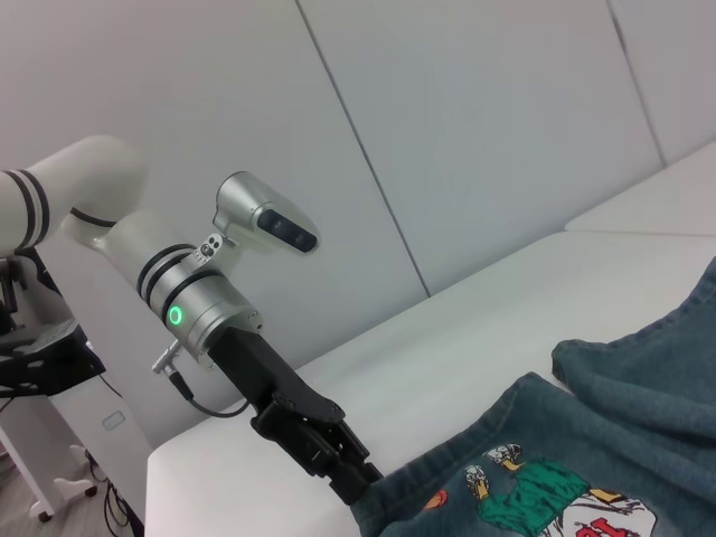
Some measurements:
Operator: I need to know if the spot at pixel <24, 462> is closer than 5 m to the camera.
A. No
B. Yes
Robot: B
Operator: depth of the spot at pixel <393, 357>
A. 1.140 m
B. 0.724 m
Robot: B
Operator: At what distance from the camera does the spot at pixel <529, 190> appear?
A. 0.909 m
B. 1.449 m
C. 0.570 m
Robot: A
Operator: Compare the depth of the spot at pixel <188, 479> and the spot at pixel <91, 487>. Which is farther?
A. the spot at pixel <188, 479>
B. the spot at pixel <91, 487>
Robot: B
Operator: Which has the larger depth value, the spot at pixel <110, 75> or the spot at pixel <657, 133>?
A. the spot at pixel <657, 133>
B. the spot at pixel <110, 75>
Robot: A
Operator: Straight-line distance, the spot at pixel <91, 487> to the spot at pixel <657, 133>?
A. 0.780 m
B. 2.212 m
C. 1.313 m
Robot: B
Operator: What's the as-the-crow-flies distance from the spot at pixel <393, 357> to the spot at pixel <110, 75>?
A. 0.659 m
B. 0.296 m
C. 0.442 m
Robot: C
